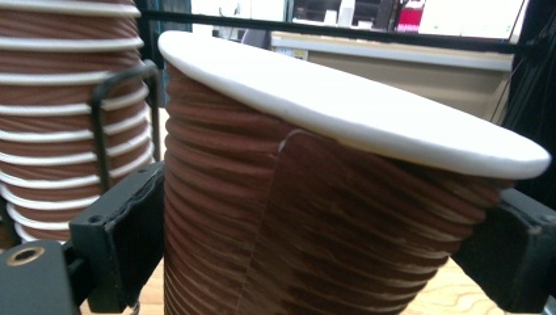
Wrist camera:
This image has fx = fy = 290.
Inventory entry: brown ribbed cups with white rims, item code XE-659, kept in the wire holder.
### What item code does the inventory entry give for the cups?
The item code for the cups is XE-659.

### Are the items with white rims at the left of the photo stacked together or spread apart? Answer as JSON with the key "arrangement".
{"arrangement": "stacked together"}

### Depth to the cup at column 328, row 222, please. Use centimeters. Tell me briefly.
The cup at column 328, row 222 is at a depth of 5.2 cm.

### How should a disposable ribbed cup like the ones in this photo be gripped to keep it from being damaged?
Gently, without crushing its sides

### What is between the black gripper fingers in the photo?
A brown ribbed cup with a white rim

